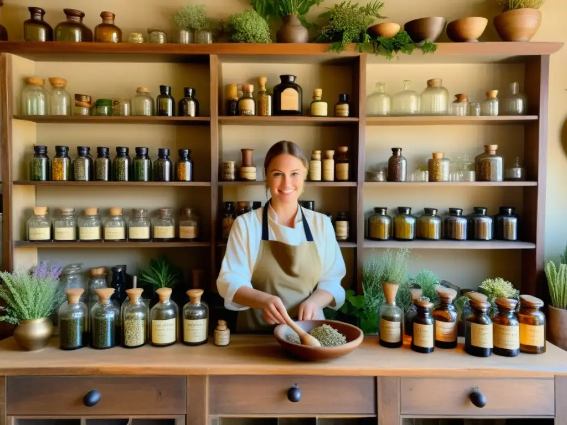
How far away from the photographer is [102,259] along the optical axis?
2240 mm

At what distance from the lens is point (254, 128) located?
2.22 m

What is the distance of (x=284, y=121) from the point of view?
209 centimetres

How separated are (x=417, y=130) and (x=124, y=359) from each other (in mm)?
1843

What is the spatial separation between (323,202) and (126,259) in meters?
1.16

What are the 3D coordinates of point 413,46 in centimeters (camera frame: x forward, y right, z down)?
(193, 63, -81)

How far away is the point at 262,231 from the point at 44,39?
1.48 meters

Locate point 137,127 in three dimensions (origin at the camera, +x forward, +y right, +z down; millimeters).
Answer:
(2211, -815, -473)

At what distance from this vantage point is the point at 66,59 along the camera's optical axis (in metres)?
2.12

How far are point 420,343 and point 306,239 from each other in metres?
0.62

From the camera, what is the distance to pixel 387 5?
2189mm

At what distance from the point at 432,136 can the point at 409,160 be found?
18 cm

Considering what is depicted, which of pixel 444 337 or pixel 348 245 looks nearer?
pixel 444 337

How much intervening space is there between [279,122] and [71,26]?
115cm

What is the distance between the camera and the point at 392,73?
2.21 metres

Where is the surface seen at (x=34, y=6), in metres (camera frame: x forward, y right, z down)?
(2.08, -1.30, -1.08)

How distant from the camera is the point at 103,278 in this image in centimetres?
205

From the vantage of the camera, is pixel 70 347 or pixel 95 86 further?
pixel 95 86

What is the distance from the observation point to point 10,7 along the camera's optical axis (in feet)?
7.14

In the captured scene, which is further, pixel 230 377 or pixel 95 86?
pixel 95 86

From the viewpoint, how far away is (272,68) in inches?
86.8
